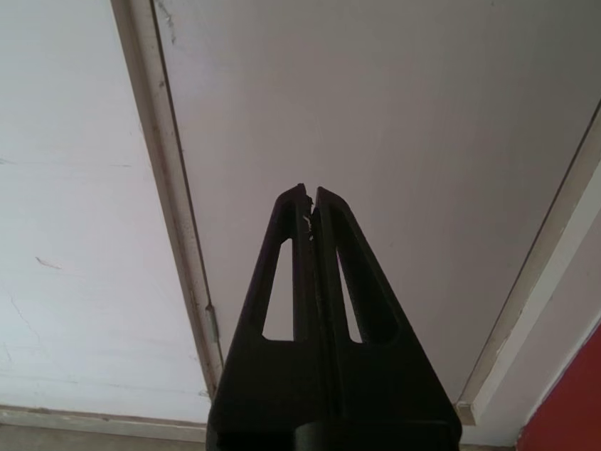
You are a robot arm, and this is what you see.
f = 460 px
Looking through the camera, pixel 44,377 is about 1002 mm away.
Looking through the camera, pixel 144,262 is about 722 mm away.
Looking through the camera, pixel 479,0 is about 475 mm away.
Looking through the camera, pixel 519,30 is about 495 mm away.
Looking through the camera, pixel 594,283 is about 691 mm away.
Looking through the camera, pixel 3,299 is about 812 mm away.
